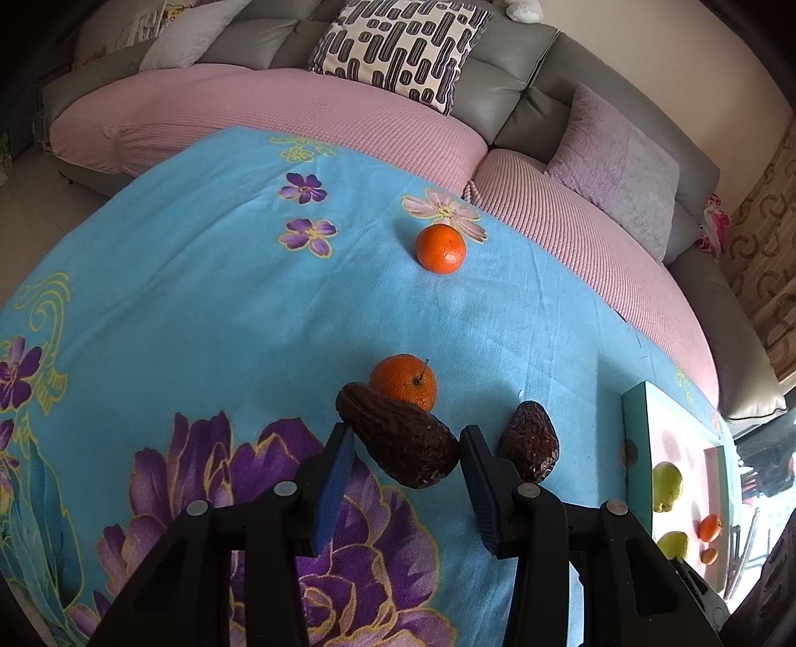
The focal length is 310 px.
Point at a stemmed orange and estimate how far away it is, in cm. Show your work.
Position in the image: (404, 384)
Edges: (375, 366), (437, 390)
Apparent size = √((437 - 375)² + (390 - 366)²) = 66 px
Actual size ≈ 3.2 cm
Depth = focal length · actual size / apparent size = 310 · 3.2 / 66 = 15.0 cm
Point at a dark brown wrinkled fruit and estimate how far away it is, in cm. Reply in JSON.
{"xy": [398, 448], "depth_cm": 10.6}
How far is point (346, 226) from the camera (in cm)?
20.9
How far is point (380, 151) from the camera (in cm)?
33.1
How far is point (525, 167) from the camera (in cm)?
52.8
